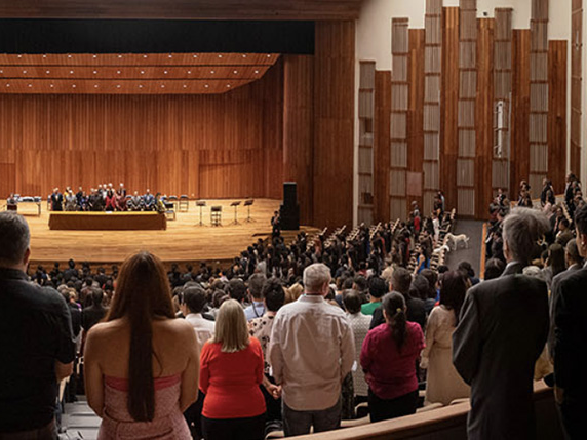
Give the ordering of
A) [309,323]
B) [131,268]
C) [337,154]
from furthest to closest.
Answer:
[337,154] > [309,323] > [131,268]

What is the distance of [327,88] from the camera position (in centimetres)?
2740

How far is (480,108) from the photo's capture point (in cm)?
2400

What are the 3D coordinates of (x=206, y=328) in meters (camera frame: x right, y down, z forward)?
(-0.40, 0.50, 5.83)

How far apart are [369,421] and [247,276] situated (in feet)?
42.9

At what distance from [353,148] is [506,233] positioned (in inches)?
916

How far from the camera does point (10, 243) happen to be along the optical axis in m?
3.57

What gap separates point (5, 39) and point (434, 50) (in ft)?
29.0

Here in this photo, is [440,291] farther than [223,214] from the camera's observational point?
No

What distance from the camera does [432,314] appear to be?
560 centimetres

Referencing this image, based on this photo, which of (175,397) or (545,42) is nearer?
(175,397)

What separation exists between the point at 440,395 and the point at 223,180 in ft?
100

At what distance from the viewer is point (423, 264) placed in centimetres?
1890

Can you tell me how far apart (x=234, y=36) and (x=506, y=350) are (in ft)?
75.9

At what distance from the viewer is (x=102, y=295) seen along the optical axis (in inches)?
318

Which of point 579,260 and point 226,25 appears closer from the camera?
point 579,260

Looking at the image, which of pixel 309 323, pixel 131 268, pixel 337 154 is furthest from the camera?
pixel 337 154

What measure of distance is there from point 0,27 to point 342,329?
2181 centimetres

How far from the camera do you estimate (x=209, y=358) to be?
188 inches

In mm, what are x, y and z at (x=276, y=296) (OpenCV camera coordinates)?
(-88, 391, 6458)

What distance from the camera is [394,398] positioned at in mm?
5561

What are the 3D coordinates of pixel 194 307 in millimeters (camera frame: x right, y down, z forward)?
(-463, 410, 5927)

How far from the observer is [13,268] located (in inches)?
142
